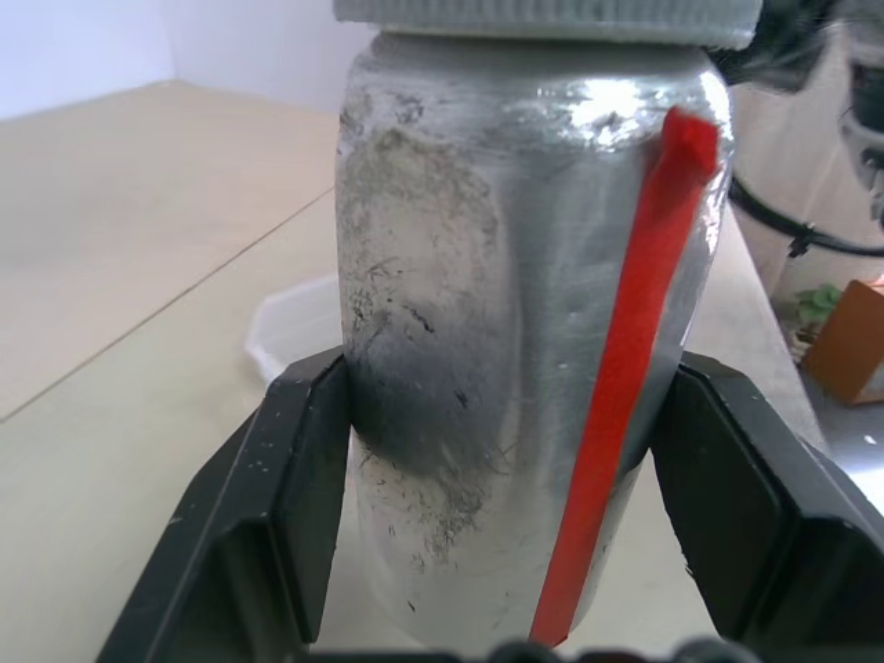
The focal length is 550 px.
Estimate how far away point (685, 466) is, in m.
0.08
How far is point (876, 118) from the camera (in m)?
0.24
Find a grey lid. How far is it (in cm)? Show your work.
Location: (723, 24)
Opposite edges: (375, 24), (754, 24)
Size in the image = 754 - 375 = 379 px
Physical size ≈ 4.2 cm
Distance = focal length · physical size / size in the image = 550 · 4.2 / 379 = 6.1 cm
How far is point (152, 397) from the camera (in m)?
0.24
